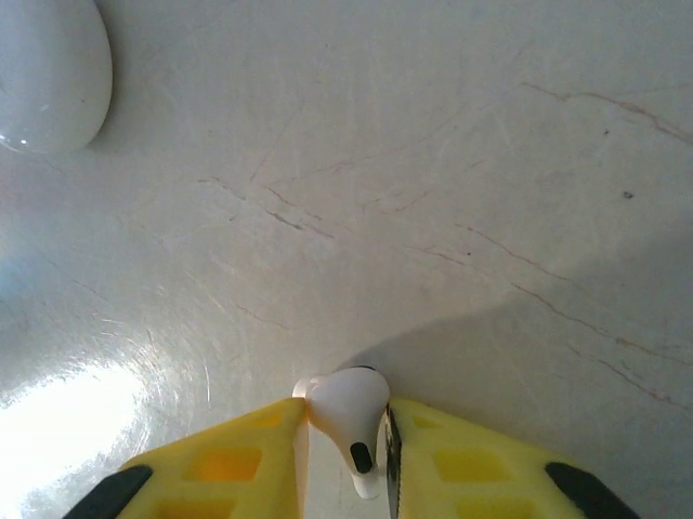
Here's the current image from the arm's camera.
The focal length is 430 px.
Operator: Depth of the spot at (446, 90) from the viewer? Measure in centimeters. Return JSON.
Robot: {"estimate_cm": 7.4}
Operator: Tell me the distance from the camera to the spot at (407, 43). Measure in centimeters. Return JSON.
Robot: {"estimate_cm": 7.5}
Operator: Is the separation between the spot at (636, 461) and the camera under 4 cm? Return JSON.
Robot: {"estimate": false}
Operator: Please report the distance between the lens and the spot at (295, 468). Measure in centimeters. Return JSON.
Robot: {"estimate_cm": 7.0}
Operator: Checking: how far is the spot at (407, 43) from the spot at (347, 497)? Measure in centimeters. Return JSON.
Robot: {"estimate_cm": 10.3}
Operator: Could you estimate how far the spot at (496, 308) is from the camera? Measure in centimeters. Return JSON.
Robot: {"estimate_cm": 7.8}
